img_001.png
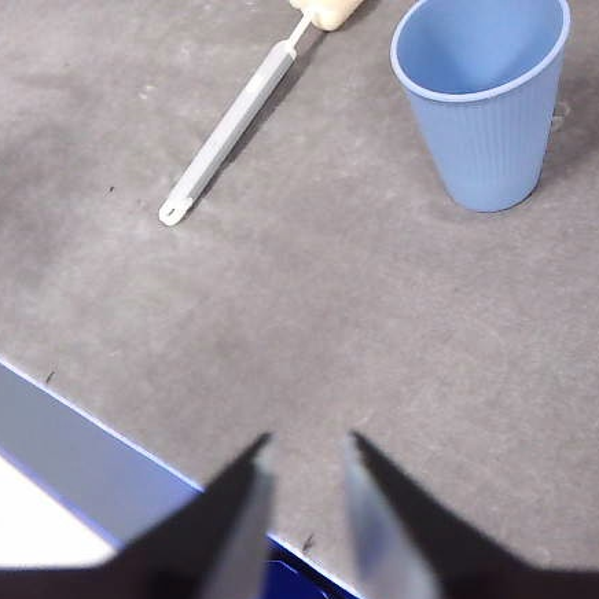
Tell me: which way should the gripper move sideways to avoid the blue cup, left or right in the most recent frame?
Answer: left
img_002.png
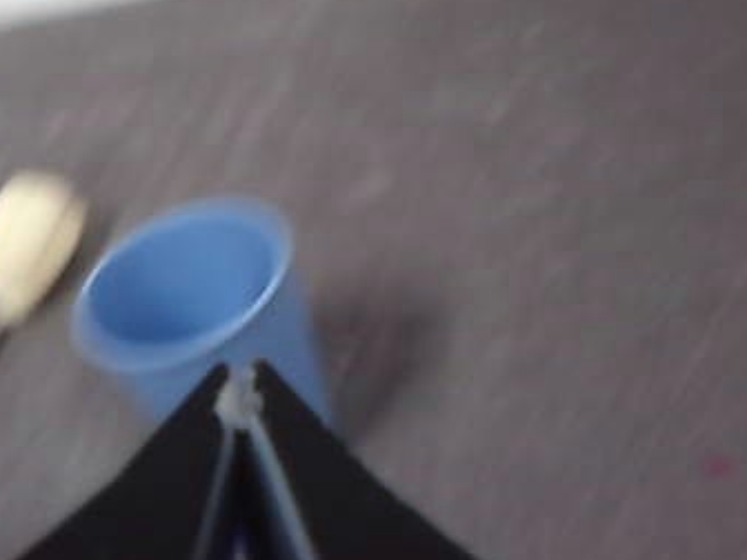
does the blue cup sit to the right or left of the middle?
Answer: left
